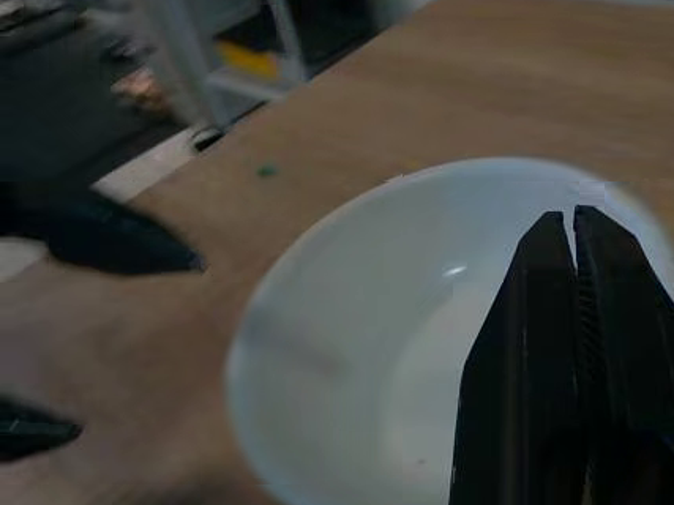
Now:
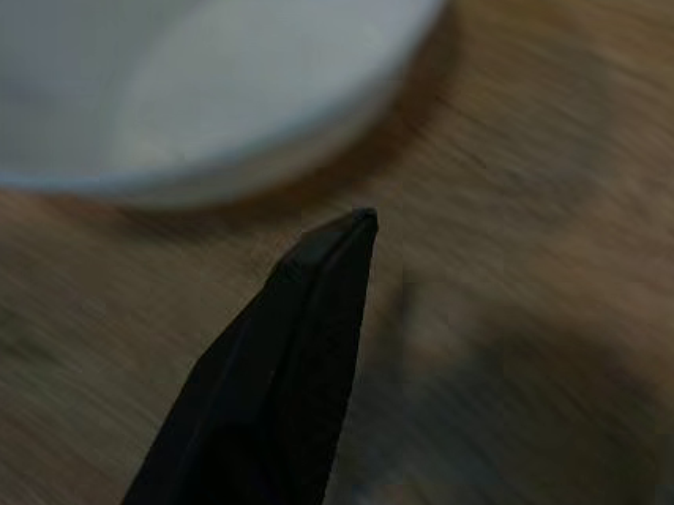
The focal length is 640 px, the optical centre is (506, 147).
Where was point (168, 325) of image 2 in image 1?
out of view
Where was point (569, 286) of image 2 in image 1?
out of view
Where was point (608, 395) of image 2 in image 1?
out of view
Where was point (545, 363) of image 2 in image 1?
out of view
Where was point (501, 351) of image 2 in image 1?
out of view
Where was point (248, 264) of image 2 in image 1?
out of view
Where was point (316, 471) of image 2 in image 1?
on the gripper
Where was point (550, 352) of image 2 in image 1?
out of view
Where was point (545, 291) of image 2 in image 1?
out of view
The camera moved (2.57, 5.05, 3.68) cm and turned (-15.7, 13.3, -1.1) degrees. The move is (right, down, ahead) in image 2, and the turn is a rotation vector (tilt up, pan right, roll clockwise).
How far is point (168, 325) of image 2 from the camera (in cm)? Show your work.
Match in image 1: out of view, so can't triangulate
Estimated depth ≈ 14.9 cm
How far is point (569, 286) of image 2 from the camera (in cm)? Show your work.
Match in image 1: out of view, so can't triangulate
Estimated depth ≈ 15.4 cm
